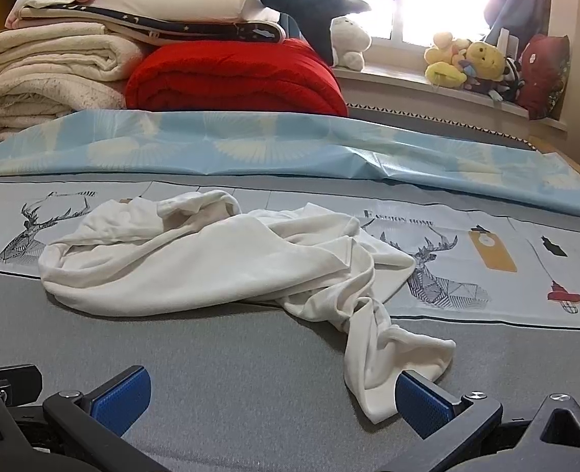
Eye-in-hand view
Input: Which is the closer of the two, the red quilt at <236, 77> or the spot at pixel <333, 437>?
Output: the spot at pixel <333, 437>
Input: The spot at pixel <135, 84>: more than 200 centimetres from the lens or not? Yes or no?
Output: no
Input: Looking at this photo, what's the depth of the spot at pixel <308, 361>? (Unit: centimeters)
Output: 36 centimetres
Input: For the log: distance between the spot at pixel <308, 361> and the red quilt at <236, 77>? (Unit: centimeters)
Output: 74 centimetres
